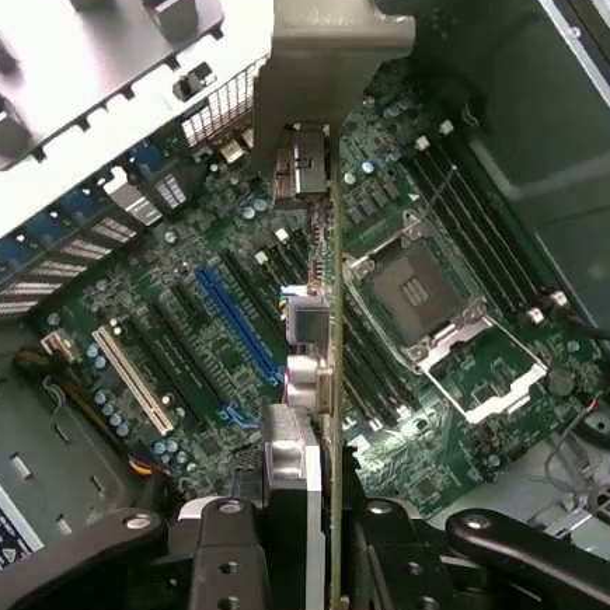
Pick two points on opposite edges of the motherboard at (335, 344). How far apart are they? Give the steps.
Actual size ~ 29.6 cm
Edge pixels: (207, 171), (452, 503)
Size in pixels = sqrt((452 - 207)**2 + (503 - 171)**2) = 413 px
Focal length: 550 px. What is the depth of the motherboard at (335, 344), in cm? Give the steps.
Distance from the camera = focal length * actual size / size in pixels = 550 * 29.6 / 413 = 39.4 cm
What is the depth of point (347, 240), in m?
0.392
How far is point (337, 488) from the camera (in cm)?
11.6
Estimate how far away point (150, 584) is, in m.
0.095
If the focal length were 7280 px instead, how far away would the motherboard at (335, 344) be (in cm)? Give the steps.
Distance from the camera = focal length * actual size / size in pixels = 7280 * 29.6 / 413 = 521.8 cm
